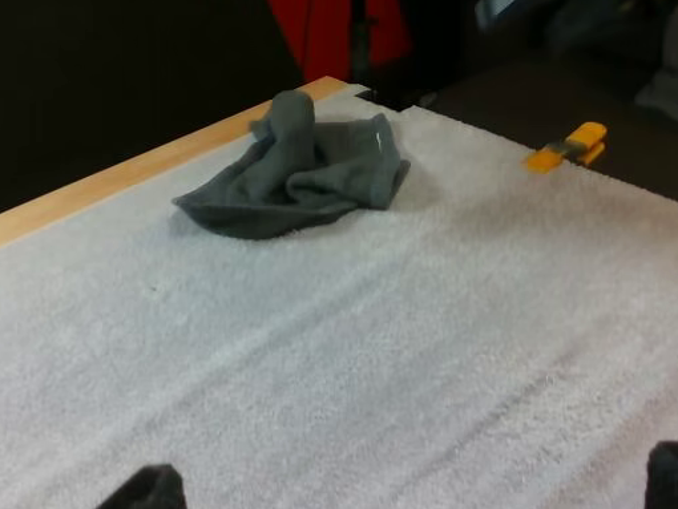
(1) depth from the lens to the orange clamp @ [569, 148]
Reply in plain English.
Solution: The camera is 77.7 cm from the orange clamp @ [569, 148].
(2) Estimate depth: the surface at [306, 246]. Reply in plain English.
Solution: 64.8 cm, roughly.
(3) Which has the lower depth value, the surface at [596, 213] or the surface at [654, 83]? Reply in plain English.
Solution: The surface at [596, 213] is closer to the camera.
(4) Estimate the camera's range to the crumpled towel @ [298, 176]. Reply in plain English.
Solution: 75.0 cm or so.
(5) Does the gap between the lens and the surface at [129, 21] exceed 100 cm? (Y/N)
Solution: N
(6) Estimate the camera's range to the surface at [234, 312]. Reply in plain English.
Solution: Maybe 58.0 cm.
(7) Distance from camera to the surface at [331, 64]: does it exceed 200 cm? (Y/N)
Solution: N
